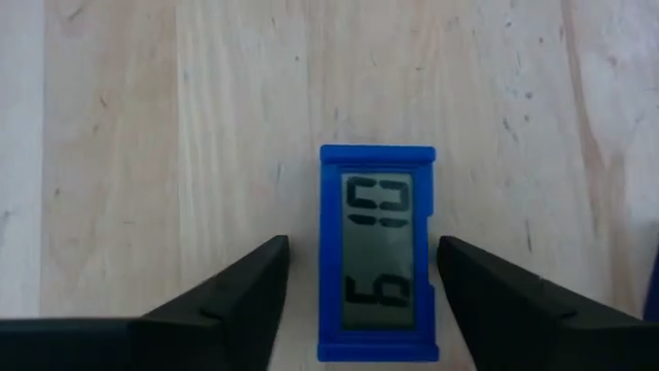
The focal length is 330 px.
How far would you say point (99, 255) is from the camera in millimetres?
114

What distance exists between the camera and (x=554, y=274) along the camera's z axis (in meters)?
0.112

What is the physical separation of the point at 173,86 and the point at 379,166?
81 mm

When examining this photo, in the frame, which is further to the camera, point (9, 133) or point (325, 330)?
point (9, 133)

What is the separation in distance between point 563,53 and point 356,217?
0.099 meters

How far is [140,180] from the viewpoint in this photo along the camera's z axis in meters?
0.117

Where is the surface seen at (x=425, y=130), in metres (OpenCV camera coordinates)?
(0.033, -0.021, 0.118)

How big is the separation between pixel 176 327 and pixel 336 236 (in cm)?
5.6

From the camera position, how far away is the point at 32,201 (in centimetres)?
11.7

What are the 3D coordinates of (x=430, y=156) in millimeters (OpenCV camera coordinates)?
(28, -9, 96)

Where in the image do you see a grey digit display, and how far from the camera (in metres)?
[378,253], 0.097 metres

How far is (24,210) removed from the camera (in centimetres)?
11.6

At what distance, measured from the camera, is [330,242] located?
0.096 metres

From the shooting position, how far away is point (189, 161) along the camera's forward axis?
0.386 ft

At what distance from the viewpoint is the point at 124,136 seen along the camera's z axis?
4.68 inches

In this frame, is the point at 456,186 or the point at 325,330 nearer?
the point at 325,330

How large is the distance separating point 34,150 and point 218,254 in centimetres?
7.7
